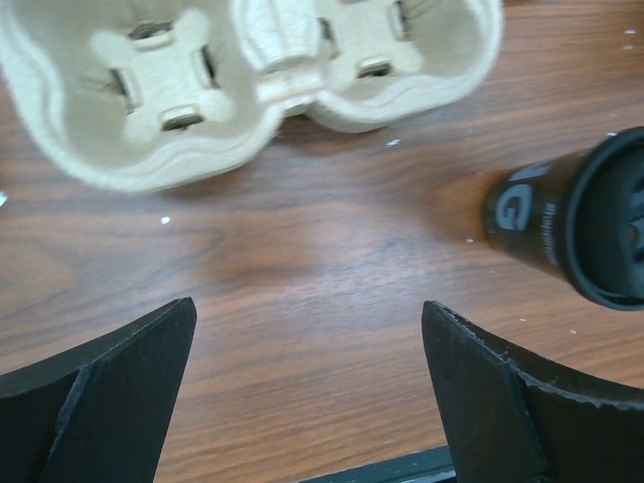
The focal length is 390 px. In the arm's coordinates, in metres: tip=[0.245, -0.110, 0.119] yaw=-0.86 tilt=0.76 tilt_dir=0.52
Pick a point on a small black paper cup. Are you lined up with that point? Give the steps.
Small black paper cup: at (567, 215)
Spot straight below the gripper: (282, 265)
Gap right in the image ~ 0.128 m
Gap up in the image ~ 0.035 m
Image right, in the arm's axes = (cos(yaw), sin(yaw)) = (cos(-0.86), sin(-0.86)) = (0.652, -0.758)
Image up, in the arm's axes = (-sin(yaw), cos(yaw)) = (0.758, 0.652)
Move = gap right * image right + gap up * image up = 0.128 * (0.652, -0.758) + 0.035 * (0.758, 0.652) = (0.110, -0.074) m
Goal = tip + move = (0.245, -0.110) + (0.110, -0.074) = (0.355, -0.184) m
Length of the move = sqrt(0.110**2 + (-0.074)**2) = 0.133 m
Lined up (within 0.02 m)? 0.133 >= 0.02, so no
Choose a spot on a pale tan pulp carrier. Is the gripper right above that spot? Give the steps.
Pale tan pulp carrier: at (144, 95)
Spot straight below the gripper: (282, 265)
Gap right in the image ~ -0.071 m
Gap up in the image ~ 0.093 m
Image right, in the arm's axes = (cos(yaw), sin(yaw)) = (cos(-0.86), sin(-0.86)) = (0.652, -0.758)
Image up, in the arm's axes = (-sin(yaw), cos(yaw)) = (0.758, 0.652)
Move = gap right * image right + gap up * image up = -0.071 * (0.652, -0.758) + 0.093 * (0.758, 0.652) = (0.024, 0.114) m
Goal = tip + move = (0.245, -0.110) + (0.024, 0.114) = (0.269, 0.004) m
Length of the move = sqrt(0.024**2 + 0.114**2) = 0.116 m
Lined up (within 0.02 m)? 0.116 >= 0.02, so no
